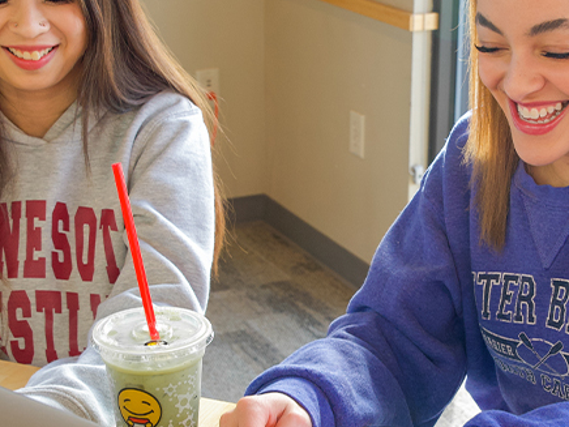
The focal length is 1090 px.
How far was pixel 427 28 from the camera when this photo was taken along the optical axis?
282 centimetres

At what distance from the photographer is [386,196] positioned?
120 inches

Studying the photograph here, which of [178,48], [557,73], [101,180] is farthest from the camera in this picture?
[178,48]

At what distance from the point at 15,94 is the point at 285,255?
6.52ft

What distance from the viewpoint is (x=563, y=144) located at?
1.16 metres

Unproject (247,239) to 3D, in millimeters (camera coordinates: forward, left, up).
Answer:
(3622, 118, -88)

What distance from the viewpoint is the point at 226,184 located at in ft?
12.1

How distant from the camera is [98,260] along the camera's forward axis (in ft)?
4.88

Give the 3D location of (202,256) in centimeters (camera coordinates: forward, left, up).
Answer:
(141, 10, -6)

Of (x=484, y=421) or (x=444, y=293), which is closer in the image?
(x=484, y=421)

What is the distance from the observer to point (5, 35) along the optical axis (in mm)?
1474

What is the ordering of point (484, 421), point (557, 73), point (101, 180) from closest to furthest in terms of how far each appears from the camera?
point (484, 421), point (557, 73), point (101, 180)

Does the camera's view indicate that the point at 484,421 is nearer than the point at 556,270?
Yes

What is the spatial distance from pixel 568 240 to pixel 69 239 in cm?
67

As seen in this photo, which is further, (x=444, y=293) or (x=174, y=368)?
(x=444, y=293)

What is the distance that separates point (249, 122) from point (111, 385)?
2660mm

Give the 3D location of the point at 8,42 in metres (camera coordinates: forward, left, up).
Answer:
(1.47, 0.35, 0.22)

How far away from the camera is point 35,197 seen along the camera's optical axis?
4.98ft

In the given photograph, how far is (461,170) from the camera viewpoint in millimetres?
1303

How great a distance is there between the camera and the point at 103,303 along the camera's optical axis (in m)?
1.34

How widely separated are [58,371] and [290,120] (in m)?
2.48

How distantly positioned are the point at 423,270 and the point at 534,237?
0.13 metres

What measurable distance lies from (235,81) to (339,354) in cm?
254
